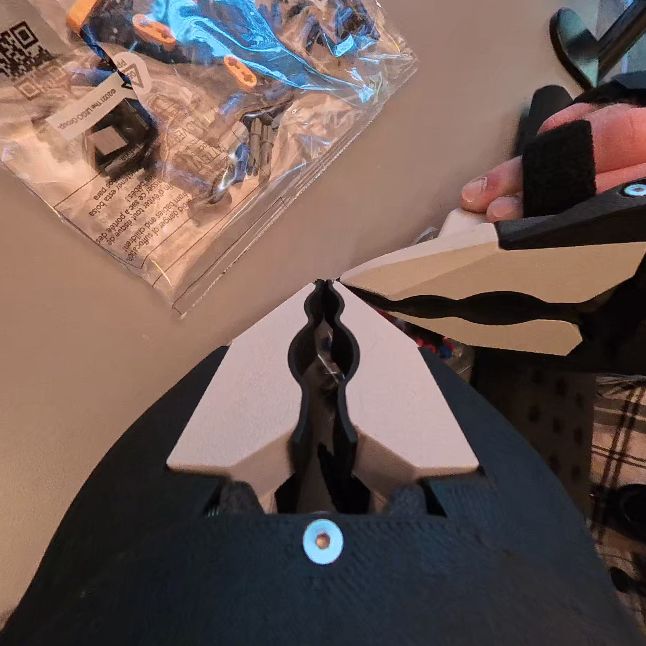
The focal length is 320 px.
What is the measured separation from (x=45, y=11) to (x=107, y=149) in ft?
0.15

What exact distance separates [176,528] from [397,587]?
1.35 inches

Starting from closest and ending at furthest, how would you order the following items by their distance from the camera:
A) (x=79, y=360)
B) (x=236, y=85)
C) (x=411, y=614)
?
(x=411, y=614)
(x=79, y=360)
(x=236, y=85)

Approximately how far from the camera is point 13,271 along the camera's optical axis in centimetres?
10.7

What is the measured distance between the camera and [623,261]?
10.0cm

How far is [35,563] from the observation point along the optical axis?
4.02 inches

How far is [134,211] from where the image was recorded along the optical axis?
0.12 meters

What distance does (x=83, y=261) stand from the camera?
4.53 inches

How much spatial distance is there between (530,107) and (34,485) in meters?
0.36

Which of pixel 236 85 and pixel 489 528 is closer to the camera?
pixel 489 528

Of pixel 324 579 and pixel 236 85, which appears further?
pixel 236 85

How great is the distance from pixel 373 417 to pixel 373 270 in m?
0.07

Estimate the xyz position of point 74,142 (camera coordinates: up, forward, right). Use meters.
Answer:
(0.065, 0.115, -0.088)

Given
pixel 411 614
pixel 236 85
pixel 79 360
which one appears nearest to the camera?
pixel 411 614

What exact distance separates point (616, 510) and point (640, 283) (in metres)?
0.17

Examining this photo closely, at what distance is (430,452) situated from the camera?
6.6cm

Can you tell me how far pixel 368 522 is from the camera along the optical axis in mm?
52

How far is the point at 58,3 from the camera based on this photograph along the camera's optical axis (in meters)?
0.11

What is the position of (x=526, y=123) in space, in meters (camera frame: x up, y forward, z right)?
(0.148, 0.235, 0.151)

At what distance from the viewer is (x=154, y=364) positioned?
4.77 inches

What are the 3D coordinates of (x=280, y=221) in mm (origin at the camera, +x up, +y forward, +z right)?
(47, 149, -19)

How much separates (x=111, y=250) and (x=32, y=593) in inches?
4.00
